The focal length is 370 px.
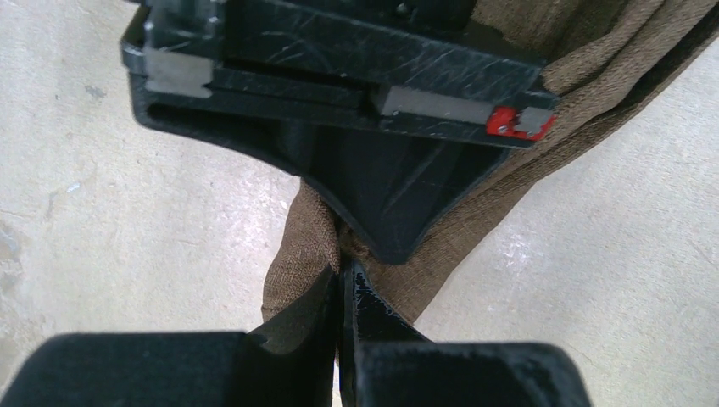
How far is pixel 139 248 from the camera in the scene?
7.75 inches

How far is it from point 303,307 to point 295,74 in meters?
0.059

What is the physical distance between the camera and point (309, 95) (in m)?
0.078

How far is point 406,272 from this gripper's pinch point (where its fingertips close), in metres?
0.029

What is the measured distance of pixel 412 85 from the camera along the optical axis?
73mm

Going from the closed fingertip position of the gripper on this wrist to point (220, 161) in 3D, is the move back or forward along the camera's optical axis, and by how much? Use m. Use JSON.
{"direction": "forward", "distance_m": 0.032}

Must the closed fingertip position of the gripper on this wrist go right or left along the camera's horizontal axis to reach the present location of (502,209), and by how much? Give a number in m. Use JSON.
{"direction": "right", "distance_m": 0.067}

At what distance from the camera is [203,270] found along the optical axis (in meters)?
0.196

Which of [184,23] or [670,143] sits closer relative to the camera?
[184,23]

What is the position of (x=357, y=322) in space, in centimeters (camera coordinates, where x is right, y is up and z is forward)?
(-0.2, -2.8, 8.8)

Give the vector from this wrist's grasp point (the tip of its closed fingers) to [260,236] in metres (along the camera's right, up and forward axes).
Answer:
(-0.046, 0.010, 0.039)

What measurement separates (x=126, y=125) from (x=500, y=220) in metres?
0.188

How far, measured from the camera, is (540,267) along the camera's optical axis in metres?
0.175

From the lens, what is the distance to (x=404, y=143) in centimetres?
11.4

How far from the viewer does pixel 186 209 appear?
0.617 feet

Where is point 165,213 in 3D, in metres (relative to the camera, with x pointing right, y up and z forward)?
(-0.105, -0.003, 0.190)

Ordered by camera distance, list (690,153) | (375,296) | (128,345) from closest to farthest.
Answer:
1. (128,345)
2. (375,296)
3. (690,153)

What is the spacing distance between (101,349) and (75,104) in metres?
0.201

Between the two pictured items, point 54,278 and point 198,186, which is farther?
point 54,278

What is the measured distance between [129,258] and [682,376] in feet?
0.968

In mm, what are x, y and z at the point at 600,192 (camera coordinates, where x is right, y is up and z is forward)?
(107, 7, 164)

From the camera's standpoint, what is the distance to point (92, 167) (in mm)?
188

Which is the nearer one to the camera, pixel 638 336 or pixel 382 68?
pixel 382 68

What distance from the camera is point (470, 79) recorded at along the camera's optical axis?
7.5 cm

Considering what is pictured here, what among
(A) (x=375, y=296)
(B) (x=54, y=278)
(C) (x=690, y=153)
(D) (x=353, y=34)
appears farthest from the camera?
(B) (x=54, y=278)

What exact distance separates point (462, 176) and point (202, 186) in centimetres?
13.2

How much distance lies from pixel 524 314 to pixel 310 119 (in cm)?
15.4
